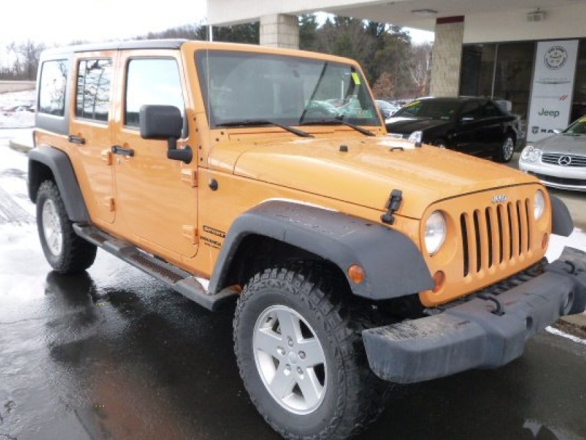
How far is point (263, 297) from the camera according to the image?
269 centimetres

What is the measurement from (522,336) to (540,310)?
285mm

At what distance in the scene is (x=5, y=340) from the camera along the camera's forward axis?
3913 millimetres

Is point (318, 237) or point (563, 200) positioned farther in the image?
point (563, 200)

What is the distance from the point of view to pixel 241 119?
337 centimetres

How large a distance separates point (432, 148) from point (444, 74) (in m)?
13.8

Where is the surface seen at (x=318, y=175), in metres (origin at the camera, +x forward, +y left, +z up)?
(2.68, -0.13, 0.22)

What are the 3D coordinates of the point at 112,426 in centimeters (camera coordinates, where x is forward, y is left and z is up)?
(291, 97, -111)

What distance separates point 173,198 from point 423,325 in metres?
1.89

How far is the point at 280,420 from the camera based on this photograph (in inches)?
108

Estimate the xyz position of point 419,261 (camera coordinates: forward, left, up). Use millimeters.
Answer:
(2274, -537, -176)

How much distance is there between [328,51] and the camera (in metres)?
44.3

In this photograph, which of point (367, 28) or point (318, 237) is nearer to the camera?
point (318, 237)

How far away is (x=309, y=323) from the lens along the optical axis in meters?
2.47

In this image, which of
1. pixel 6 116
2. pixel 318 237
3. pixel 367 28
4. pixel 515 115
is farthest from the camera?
pixel 367 28

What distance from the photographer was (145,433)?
284cm

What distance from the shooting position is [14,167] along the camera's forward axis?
488 inches

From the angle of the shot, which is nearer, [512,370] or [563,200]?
[512,370]

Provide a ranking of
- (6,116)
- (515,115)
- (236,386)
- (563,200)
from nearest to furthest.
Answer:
(236,386) → (563,200) → (515,115) → (6,116)

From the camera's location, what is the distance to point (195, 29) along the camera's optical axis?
109 feet

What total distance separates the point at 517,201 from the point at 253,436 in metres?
1.89

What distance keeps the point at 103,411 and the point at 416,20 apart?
53.7 feet

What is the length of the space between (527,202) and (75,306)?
3584mm
